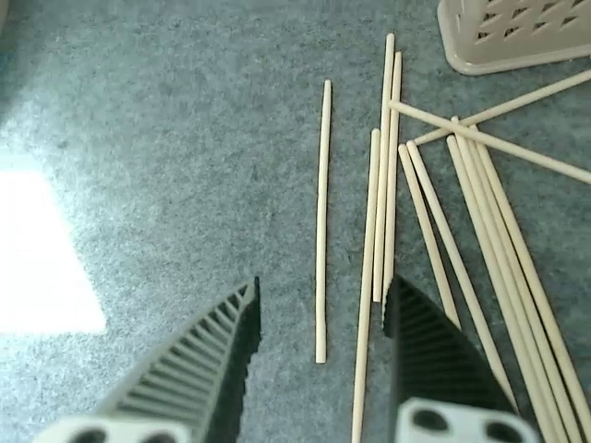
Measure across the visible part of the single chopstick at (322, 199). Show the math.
True span ≈ 19.2 cm
Endpoints: (319, 363), (325, 80)
Span in the image = √((325 - 319)² + (363 - 80)²) = 283 px
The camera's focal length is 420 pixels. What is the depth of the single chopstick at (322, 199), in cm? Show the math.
Distance from the camera = focal length × true span / span in the image = 420 × 19.2 / 283 = 28.5 cm
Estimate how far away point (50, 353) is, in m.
0.281
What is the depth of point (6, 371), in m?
0.284
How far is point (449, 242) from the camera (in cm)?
24.6
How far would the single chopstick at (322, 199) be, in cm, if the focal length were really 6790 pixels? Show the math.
Distance from the camera = focal length × true span / span in the image = 6790 × 19.2 / 283 = 460.7 cm
